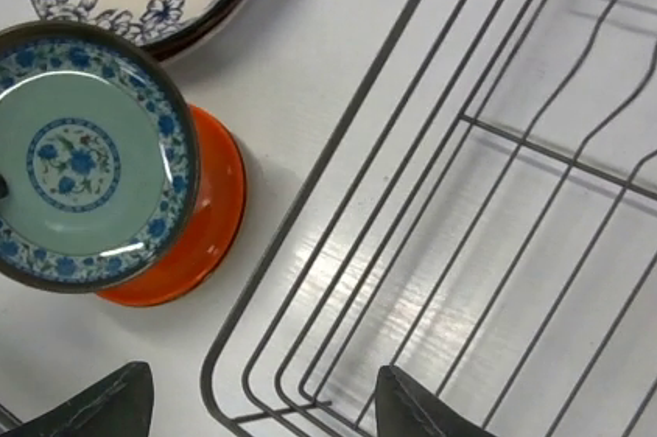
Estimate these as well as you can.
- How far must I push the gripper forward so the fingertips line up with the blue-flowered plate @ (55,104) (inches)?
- About 9.0 inches, forward only.
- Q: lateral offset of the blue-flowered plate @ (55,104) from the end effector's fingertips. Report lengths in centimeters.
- Should be 12.8 centimeters left.
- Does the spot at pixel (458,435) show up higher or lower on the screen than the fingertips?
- In the picture, the spot at pixel (458,435) appears lower than the fingertips.
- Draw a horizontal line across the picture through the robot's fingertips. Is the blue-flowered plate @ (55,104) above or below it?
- In the picture, the blue-flowered plate @ (55,104) is above the robot's fingertips.
